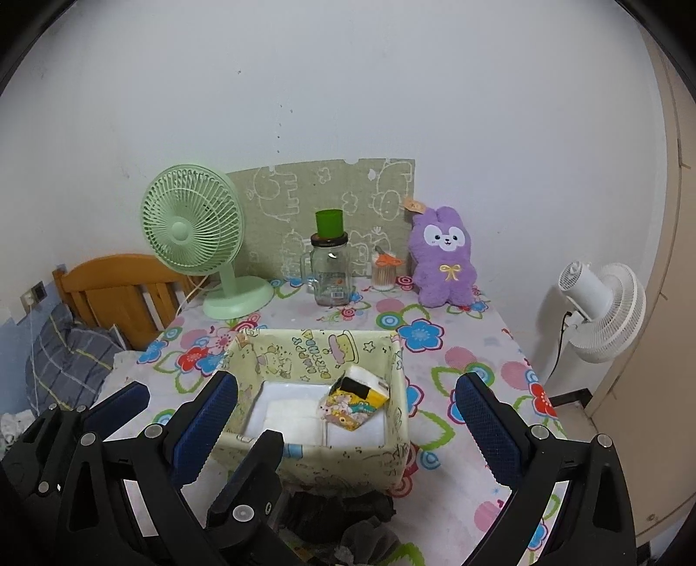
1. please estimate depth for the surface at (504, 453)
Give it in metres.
around 0.063 m
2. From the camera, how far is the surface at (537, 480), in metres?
around 0.043 m
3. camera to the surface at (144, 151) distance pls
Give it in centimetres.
around 49.7 cm
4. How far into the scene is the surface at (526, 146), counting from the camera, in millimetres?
around 463 mm
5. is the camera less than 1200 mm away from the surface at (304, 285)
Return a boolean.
true
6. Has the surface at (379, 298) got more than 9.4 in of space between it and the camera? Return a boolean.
true
